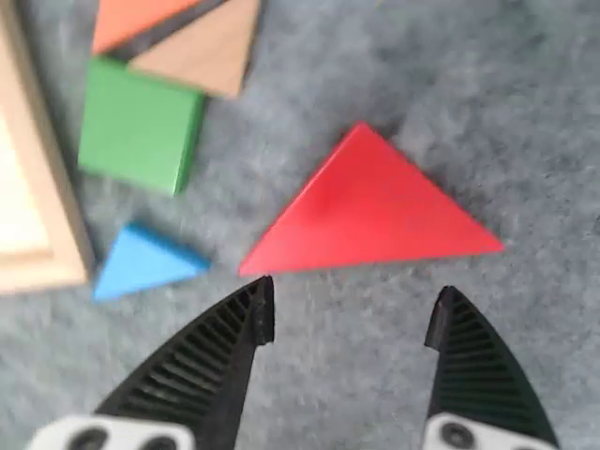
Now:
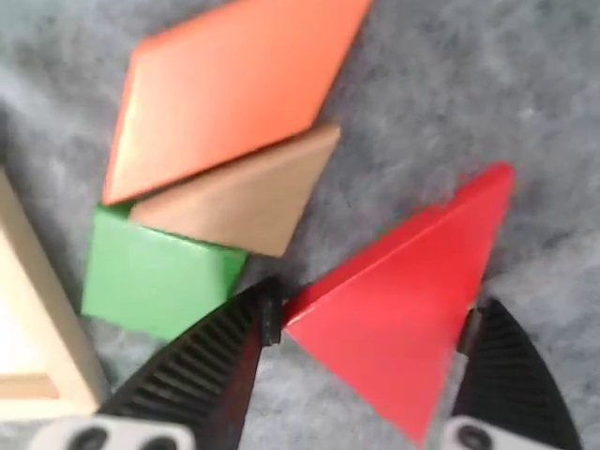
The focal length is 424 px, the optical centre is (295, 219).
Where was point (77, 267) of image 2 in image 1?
[80, 138]
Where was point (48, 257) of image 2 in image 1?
[59, 129]
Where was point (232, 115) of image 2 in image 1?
out of view
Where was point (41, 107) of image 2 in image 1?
out of view
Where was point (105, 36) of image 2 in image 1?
out of view
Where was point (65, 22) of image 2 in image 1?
out of view
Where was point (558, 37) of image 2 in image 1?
out of view
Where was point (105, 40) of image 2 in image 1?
out of view
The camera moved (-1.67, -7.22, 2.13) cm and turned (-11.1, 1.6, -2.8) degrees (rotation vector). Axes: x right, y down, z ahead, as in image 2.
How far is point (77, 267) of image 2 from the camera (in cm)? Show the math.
Match in image 1: (80, 138)
Lens distortion: small
With the camera's turn undone = (80, 138) rotated by (11.1, -1.6, 2.8) degrees = (58, 35)
Parallax in y = 35 − 267 = -232 px
Pixels from centre = 35 − 219 = -184 px
Depth = (focal length × move down − pixels from centre × move ahead) ÷ parallax = (424 × (-7.22) − (-184) × 2.13) ÷ (-232) = (-3061.28 − (-391.92)) ÷ (-232) = -2669.36 ÷ (-232) = 11.5 cm
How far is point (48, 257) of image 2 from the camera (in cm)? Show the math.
Match in image 1: (59, 129)
Lens distortion: small
With the camera's turn undone = (59, 129) rotated by (11.1, -1.6, 2.8) degrees = (34, 23)
Parallax in y = 23 − 257 = -234 px
Pixels from centre = 23 − 219 = -196 px
Depth = (focal length × move down − pixels from centre × move ahead) ÷ parallax = (424 × (-7.22) − (-196) × 2.13) ÷ (-234) = (-3061.28 − (-417.48)) ÷ (-234) = -2643.8 ÷ (-234) = 11.3 cm
